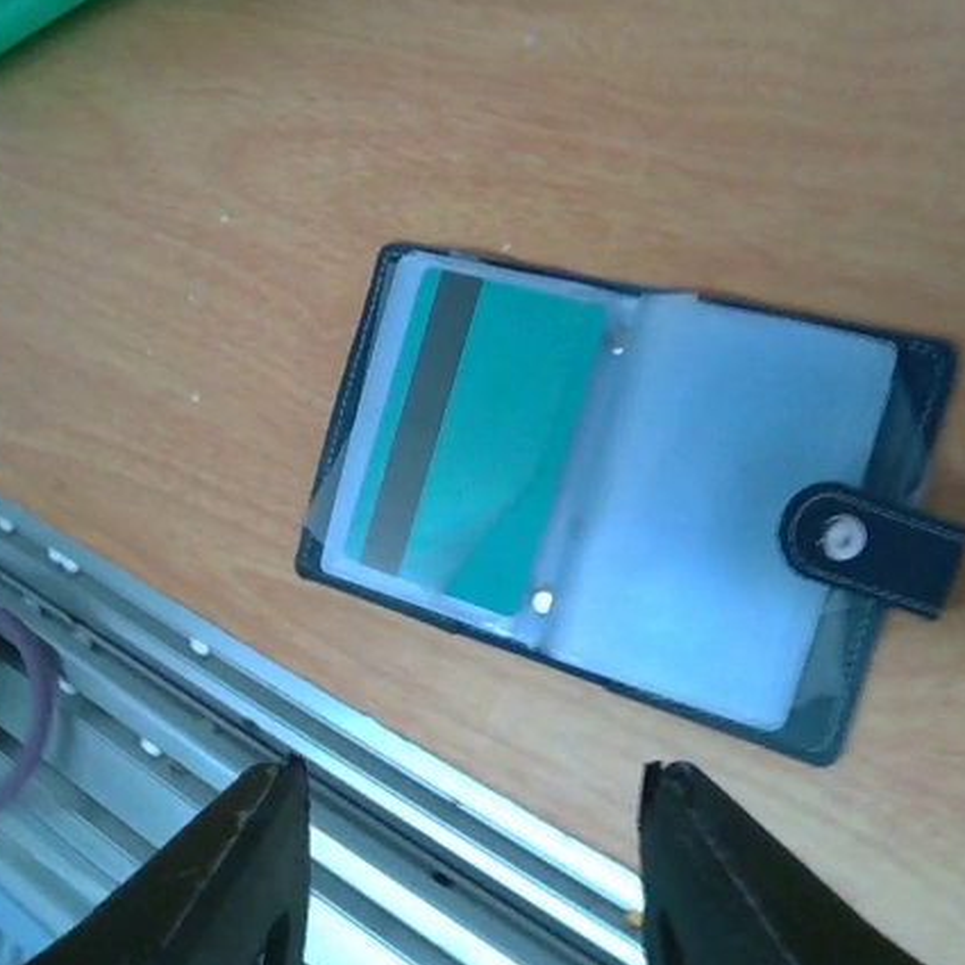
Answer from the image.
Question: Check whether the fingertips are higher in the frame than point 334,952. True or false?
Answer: True

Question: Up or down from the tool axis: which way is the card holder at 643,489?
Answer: Down

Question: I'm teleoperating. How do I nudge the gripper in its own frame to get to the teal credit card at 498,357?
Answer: Right by 6 millimetres, up by 0 millimetres, forward by 161 millimetres

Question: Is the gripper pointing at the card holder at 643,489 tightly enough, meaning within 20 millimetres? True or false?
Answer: False

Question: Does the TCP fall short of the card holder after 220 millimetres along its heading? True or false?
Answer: False

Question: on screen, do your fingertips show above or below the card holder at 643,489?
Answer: Below

